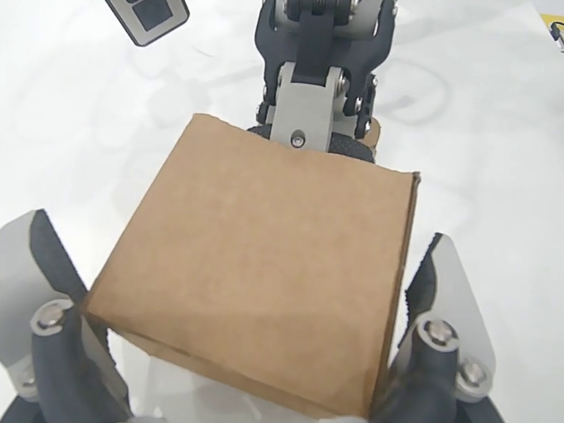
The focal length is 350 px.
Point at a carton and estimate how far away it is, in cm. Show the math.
Pixel: (259, 265)
Edges: (136, 209), (395, 307)
Size in the image = √((395 − 136)² + (307 − 209)²) = 277 px
Physical size ≈ 7.9 cm
Distance from the camera = focal length × physical size ÷ size in the image = 350 × 7.9 ÷ 277 = 10.0 cm
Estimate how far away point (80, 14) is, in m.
0.296
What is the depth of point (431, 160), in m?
0.222
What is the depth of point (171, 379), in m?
0.156
